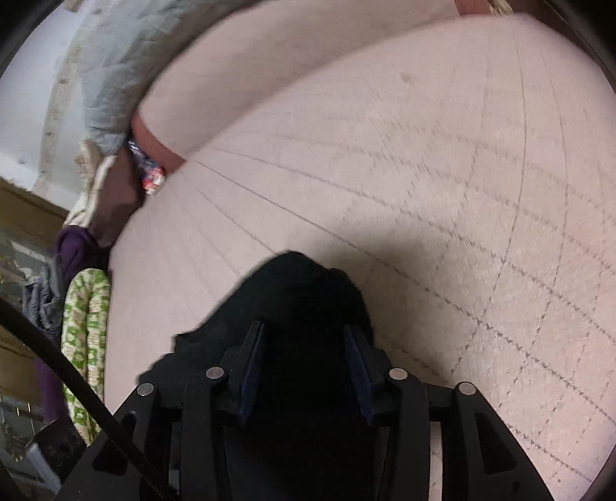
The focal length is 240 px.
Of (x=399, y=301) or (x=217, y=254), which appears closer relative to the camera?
(x=399, y=301)

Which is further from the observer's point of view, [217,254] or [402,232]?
[217,254]

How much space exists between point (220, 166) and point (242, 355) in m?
0.309

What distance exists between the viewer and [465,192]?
0.126 metres

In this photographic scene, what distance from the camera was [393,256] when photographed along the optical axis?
142 mm

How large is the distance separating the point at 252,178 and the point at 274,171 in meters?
0.034

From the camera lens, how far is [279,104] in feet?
1.025

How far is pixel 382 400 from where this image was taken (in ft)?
0.219

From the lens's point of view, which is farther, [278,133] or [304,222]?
[278,133]

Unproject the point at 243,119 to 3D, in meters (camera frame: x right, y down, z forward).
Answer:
(-0.110, -0.230, 0.364)

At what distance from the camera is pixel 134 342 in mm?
315

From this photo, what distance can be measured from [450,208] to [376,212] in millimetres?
52

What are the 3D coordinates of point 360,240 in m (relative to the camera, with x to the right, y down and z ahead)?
(0.036, -0.007, 0.159)

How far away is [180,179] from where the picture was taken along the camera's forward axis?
42.0cm

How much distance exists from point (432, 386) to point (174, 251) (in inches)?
13.83

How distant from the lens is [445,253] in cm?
12.3

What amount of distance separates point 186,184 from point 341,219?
0.334 m

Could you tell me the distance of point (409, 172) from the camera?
0.155 metres

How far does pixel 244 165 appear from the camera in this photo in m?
0.287

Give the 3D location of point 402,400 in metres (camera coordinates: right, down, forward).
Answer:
(0.030, 0.047, 0.060)

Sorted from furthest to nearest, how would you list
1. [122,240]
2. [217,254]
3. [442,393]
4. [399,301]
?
1. [122,240]
2. [217,254]
3. [399,301]
4. [442,393]

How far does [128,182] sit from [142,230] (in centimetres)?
13.8

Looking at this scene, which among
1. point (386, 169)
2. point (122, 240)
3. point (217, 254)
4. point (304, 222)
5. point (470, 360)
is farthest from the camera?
point (122, 240)
